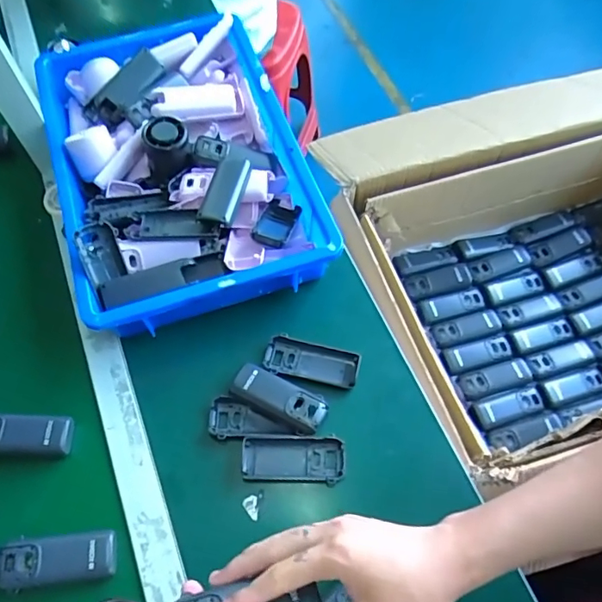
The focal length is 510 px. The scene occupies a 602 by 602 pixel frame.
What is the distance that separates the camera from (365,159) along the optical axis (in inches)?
29.34

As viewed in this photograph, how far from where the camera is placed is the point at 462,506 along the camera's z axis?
506 mm

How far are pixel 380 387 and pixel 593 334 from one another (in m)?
0.424

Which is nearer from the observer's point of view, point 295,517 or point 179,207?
point 295,517

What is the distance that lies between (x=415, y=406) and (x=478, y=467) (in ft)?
0.289

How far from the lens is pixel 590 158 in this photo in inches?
31.49

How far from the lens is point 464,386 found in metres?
0.753

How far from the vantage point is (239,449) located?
535 mm

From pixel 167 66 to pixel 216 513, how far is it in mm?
570

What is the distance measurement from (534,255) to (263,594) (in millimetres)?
714

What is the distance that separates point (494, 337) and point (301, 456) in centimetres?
40.1

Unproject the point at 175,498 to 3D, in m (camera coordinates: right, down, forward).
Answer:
(-0.128, 0.201, 0.507)

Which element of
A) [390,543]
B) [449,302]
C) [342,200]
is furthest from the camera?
[449,302]

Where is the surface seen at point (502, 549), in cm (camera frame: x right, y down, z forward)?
(13.4, 16.5, 33.6)

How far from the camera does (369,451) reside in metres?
0.525

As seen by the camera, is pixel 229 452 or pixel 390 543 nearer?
pixel 390 543

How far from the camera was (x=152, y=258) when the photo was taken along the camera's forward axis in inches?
22.76

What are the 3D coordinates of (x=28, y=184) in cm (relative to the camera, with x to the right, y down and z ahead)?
(-37.2, -15.8, 69.3)

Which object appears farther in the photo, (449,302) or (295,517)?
(449,302)

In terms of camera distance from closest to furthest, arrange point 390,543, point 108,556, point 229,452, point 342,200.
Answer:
1. point 390,543
2. point 108,556
3. point 229,452
4. point 342,200

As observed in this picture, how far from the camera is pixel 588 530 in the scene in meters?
0.338

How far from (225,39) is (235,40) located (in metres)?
0.016

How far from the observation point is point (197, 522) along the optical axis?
50.0 cm
